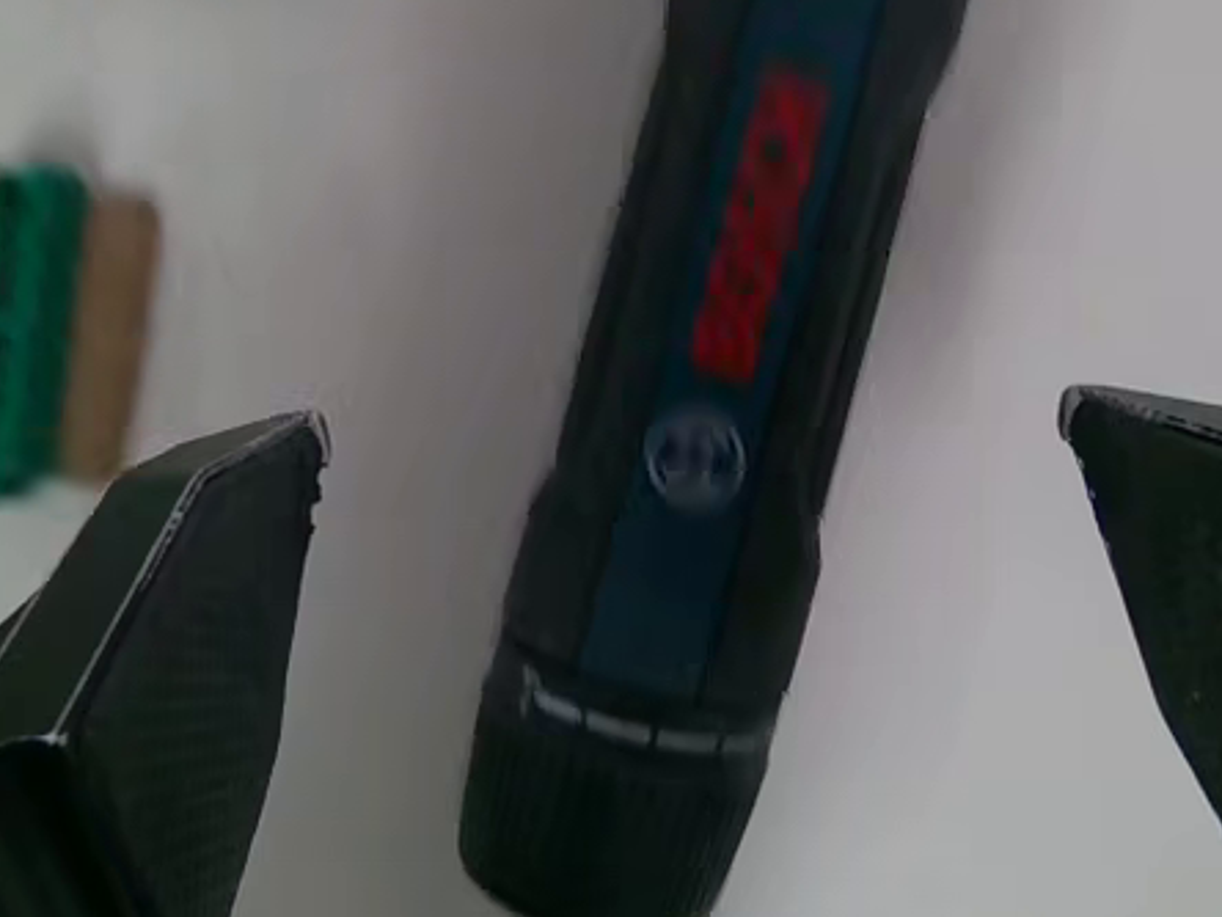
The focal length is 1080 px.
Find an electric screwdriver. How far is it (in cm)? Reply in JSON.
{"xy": [661, 587], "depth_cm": 11.7}
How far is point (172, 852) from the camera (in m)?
0.068
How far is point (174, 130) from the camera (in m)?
0.161
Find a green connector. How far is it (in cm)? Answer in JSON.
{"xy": [37, 205], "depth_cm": 14.9}
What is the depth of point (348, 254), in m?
0.158
